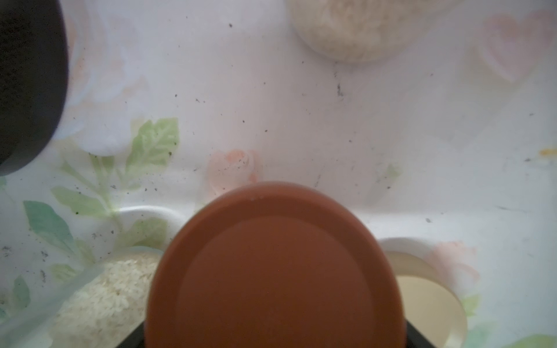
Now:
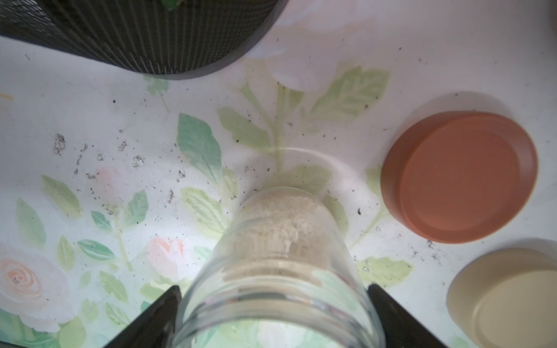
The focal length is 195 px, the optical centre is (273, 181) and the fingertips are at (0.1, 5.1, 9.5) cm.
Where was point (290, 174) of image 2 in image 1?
[132, 232]
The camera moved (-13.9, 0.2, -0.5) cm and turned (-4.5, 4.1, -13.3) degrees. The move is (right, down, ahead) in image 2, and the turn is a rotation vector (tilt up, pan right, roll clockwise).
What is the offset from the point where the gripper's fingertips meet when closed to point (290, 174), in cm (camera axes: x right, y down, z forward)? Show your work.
Same point in image 1: (132, 232)
Lens distortion: small
Corrected for the turn = (132, 232) rotated by (4.5, -4.1, 13.3) degrees = (105, 182)
Parallax in x = 105 − 290 = -185 px
Pixels from centre = 105 − 273 = -168 px
Depth = (focal length × move right − pixels from centre × move ahead) ÷ parallax = (195 × (-13.9) − (-168) × (-0.5)) ÷ (-185) = (-2710.5 − 84) ÷ (-185) = -2794.5 ÷ (-185) = 15.1 cm
Right of the camera = (x − centre x) × depth ÷ focal length = (290 − 273) × 15.1 ÷ 195 = 1.3 cm
Down from the camera = (y − centre y) × depth ÷ focal length = (174 − 181) × 15.1 ÷ 195 = -0.5 cm
From the fingertips = (right, down, depth) − fingertips = (1.3, -0.5, 15.1) − (0.1, 5.1, 9.5) = (1.2, -5.6, 5.6) cm
Between the fingers? no
